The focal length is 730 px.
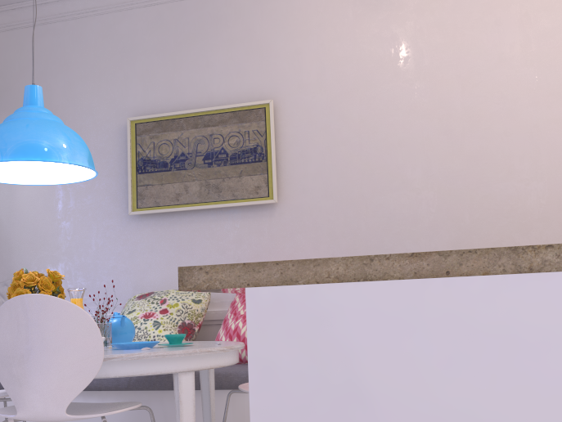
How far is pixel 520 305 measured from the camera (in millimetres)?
1184

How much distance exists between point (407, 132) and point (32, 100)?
208cm

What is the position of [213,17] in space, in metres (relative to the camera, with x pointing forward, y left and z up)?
(4.63, 0.43, 1.23)

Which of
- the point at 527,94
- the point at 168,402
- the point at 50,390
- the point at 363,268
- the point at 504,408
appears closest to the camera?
the point at 504,408

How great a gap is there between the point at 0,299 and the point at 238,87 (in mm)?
2109

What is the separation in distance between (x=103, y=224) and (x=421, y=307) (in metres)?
3.71

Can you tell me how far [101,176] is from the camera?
15.5ft

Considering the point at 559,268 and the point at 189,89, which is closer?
the point at 559,268

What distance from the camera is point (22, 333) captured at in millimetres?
2353

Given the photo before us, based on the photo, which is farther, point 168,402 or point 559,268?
point 168,402

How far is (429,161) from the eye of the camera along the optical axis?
4.15 m

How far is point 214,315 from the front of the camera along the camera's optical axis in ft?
14.3

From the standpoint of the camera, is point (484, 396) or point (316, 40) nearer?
point (484, 396)

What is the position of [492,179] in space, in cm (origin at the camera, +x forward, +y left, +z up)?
(405, -117, 17)

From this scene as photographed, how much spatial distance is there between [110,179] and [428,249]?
2.06m

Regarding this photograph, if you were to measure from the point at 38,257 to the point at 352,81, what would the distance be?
234 cm

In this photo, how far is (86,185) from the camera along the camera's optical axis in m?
4.73

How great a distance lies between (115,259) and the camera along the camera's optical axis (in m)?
4.61

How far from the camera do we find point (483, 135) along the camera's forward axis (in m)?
4.09

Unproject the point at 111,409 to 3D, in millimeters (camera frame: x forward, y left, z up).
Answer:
(2504, 590, -691)

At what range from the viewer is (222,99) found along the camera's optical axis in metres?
4.54

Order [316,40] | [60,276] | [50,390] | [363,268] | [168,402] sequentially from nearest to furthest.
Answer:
[363,268] → [50,390] → [60,276] → [168,402] → [316,40]

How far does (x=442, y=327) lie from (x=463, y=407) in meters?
0.13
